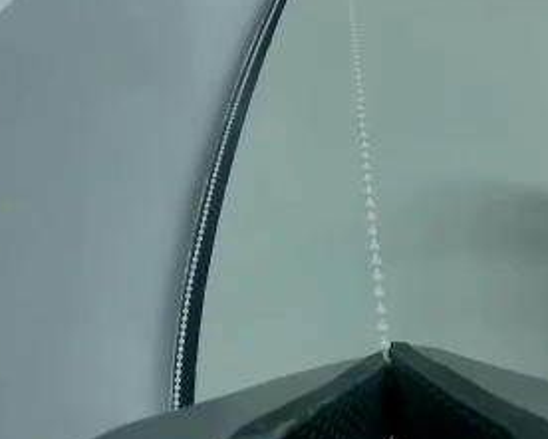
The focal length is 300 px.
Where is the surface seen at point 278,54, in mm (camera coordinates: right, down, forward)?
(-3, -193, 333)

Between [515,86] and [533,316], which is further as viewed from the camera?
[515,86]

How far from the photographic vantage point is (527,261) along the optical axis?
216mm

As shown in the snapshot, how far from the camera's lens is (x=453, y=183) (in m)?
0.253

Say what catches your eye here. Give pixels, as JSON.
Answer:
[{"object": "chain", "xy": [370, 201]}]

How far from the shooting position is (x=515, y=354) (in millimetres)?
191

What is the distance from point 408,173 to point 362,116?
0.257 ft

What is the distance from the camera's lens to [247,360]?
0.752ft

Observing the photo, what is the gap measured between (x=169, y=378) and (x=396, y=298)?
194mm

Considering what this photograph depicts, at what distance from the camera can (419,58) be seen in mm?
313

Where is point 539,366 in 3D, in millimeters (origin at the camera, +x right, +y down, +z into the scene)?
(225, 142, 182)

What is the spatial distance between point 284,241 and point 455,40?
0.361 m

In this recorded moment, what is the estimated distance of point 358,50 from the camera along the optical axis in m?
0.323

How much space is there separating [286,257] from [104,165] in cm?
14.7

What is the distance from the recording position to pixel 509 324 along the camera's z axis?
0.659ft

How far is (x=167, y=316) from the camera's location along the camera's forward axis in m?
0.241
